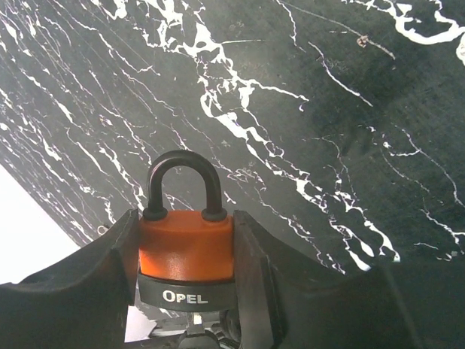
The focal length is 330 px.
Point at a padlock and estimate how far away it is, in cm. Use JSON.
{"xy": [185, 274], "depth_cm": 14.2}
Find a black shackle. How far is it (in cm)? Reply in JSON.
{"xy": [176, 158], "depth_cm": 13.8}
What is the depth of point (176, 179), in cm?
35.9
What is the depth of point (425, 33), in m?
0.161
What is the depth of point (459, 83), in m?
0.165
